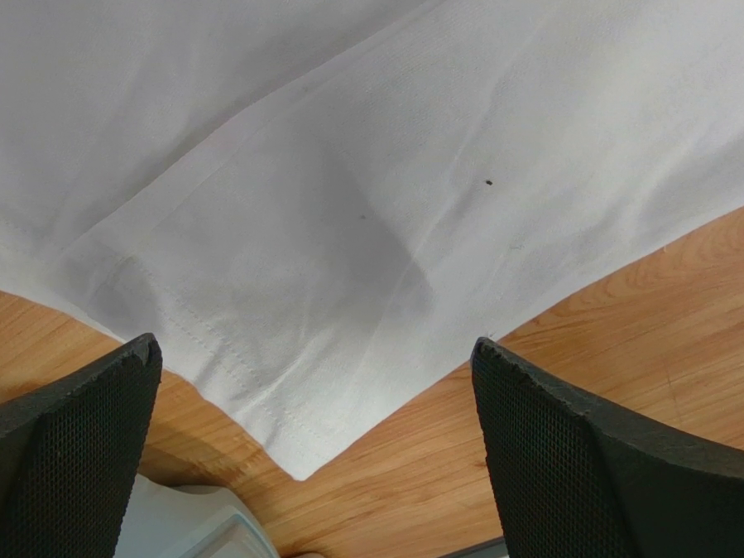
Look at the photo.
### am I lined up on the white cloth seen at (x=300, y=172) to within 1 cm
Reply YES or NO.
NO

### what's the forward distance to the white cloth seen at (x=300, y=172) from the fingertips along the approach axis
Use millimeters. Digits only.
33

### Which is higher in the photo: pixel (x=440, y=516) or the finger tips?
the finger tips

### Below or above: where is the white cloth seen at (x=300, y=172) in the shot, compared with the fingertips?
above

